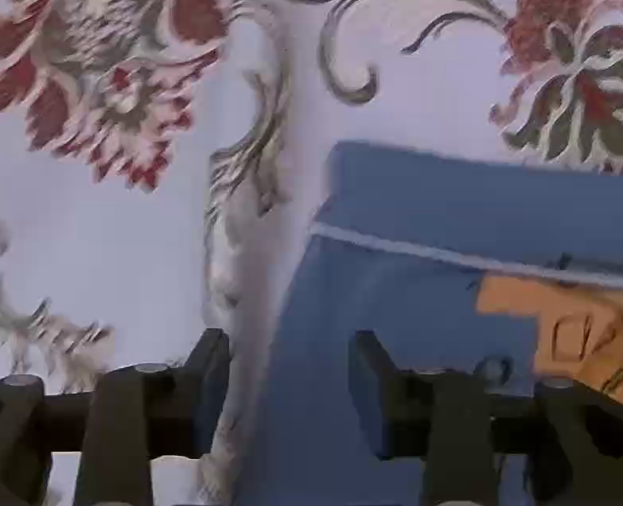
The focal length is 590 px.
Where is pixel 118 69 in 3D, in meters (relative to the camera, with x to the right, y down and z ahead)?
(-0.084, -0.079, 0.240)

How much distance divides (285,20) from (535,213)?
0.370 feet

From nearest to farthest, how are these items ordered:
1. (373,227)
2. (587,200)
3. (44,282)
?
(587,200), (373,227), (44,282)

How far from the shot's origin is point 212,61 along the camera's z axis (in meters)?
0.23

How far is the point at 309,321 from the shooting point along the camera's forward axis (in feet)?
0.64

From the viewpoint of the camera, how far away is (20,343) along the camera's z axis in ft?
0.78

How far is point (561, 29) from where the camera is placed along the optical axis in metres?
0.18

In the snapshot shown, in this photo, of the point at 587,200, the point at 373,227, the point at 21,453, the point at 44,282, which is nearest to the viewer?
the point at 21,453

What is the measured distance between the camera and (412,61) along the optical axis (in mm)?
212

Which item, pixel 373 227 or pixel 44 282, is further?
pixel 44 282

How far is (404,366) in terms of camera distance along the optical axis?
0.599 ft

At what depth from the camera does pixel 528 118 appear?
192 millimetres

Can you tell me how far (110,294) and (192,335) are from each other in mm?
45

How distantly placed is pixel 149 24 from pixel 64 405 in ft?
0.65

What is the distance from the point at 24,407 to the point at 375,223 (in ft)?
0.47

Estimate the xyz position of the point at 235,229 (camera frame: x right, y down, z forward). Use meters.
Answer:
(-0.026, -0.008, 0.200)

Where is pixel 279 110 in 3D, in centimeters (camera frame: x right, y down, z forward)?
(-1.1, -5.1, 20.7)

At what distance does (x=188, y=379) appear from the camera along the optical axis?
9.1 centimetres

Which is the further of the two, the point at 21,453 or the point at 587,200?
the point at 587,200

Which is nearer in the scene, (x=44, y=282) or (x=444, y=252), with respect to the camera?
(x=444, y=252)

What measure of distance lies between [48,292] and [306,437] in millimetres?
134

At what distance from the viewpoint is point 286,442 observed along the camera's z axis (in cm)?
18.4

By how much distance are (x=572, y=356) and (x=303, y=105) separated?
0.412 feet
